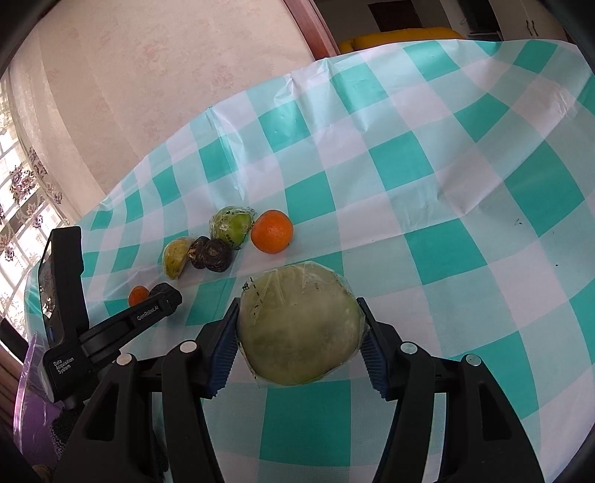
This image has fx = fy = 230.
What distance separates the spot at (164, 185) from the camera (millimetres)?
336
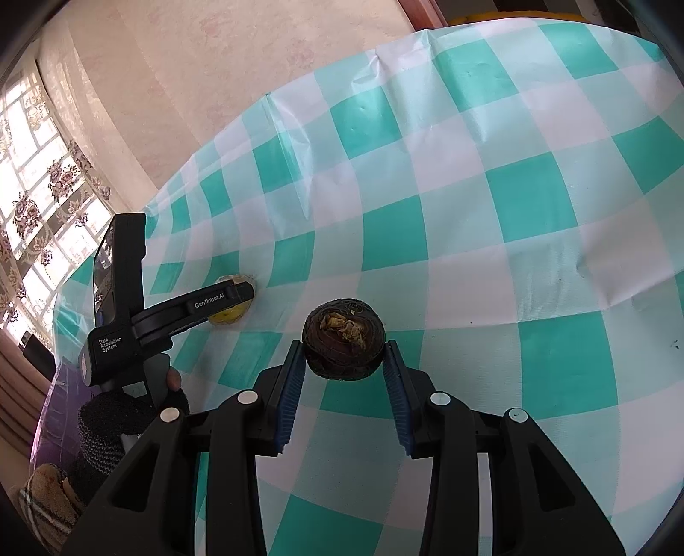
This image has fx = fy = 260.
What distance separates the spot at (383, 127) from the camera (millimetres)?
206
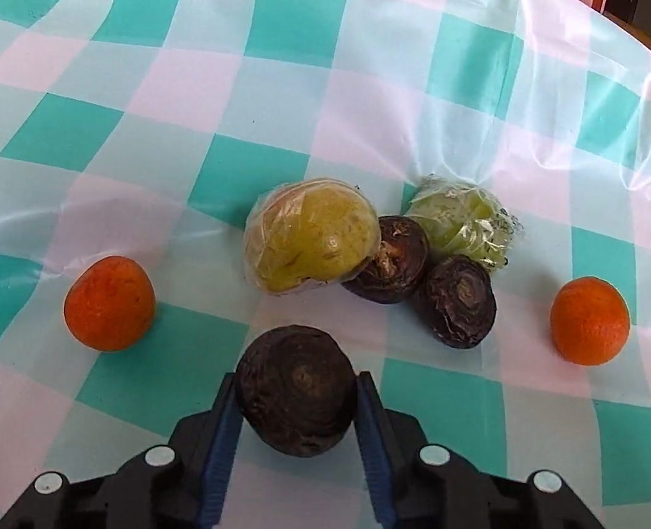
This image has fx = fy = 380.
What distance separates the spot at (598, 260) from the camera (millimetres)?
203
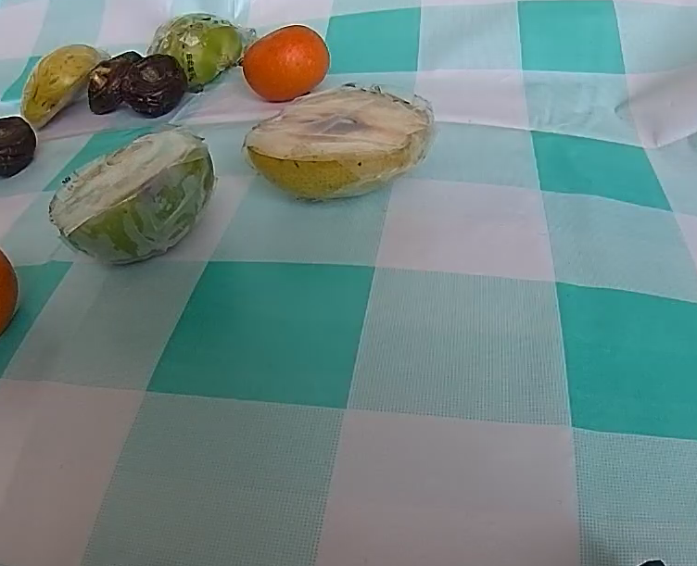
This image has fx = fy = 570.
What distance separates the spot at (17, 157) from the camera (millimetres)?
274
